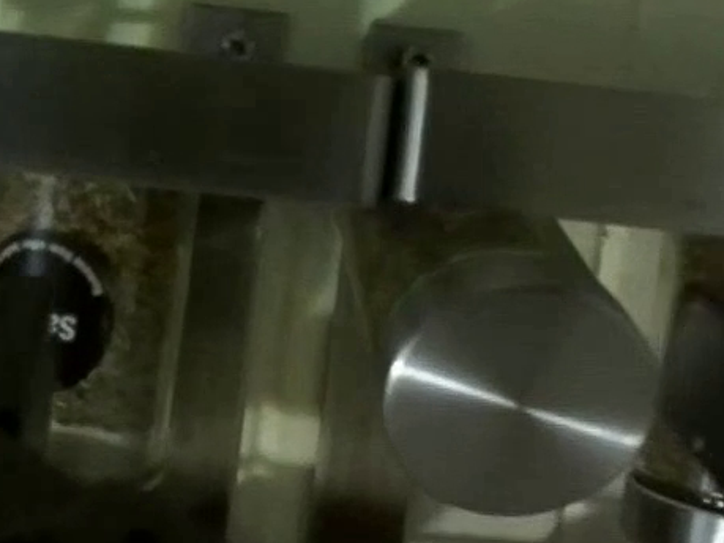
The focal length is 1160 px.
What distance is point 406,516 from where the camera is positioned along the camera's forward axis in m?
0.309

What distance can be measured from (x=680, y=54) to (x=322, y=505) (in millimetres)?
146

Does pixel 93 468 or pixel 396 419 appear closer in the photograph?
pixel 396 419

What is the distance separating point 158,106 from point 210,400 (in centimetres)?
11.2

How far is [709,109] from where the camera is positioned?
22.3 centimetres

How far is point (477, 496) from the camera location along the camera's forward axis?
0.663 ft

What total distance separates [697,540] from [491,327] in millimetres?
110

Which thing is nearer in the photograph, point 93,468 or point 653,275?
point 93,468

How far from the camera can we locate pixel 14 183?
216 mm

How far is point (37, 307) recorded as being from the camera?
14.2 centimetres

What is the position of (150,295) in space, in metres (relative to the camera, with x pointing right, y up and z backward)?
(-0.041, -0.005, -0.222)

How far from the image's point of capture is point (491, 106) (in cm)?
21.4

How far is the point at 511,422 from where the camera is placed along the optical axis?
0.197 m

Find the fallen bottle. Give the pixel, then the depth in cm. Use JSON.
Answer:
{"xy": [522, 393], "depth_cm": 19.5}

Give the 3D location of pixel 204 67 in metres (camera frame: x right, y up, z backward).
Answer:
(-0.028, 0.036, -0.201)

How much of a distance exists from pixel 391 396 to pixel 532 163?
0.052m

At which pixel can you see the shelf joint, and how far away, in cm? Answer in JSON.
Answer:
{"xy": [403, 128], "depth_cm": 21.2}

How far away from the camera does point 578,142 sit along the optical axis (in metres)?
0.218

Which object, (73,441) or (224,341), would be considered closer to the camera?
(73,441)
